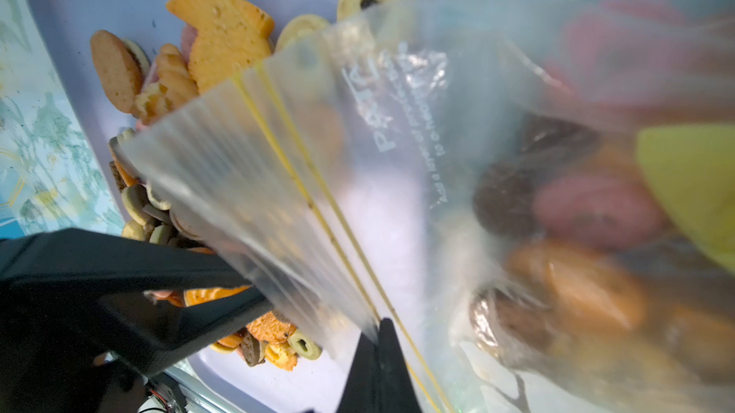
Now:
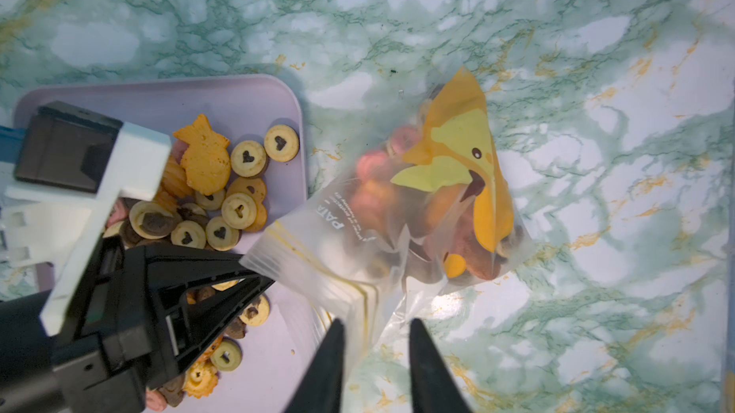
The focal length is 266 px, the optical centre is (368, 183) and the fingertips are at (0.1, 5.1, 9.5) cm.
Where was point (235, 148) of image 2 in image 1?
[281, 35]
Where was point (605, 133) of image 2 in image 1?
out of view
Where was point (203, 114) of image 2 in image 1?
out of view
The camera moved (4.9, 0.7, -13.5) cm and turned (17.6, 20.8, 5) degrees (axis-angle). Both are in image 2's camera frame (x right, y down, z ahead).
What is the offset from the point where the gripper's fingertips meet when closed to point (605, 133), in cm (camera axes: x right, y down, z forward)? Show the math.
Same point in image 1: out of view, so can't triangulate
Depth by eye: about 22.8 cm
Right of the camera: about 20.3 cm
Down from the camera: about -4.0 cm
From the fingertips = (right, down, depth) - fingertips = (20.3, -4.0, 22.8) - (0.1, 5.1, 9.5) = (20.2, -9.1, 13.3) cm
If I closed now, would that point be between the fingertips? no
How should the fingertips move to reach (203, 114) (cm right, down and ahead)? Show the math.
Same point in image 1: out of view, so can't triangulate
Depth by eye: about 22.2 cm
Right of the camera: about -13.9 cm
Down from the camera: about -5.4 cm
From the fingertips = (right, down, depth) - fingertips = (-13.9, -5.4, 22.2) - (0.1, 5.1, 9.5) = (-14.0, -10.5, 12.7) cm
If I closed now, would that point be between the fingertips? no
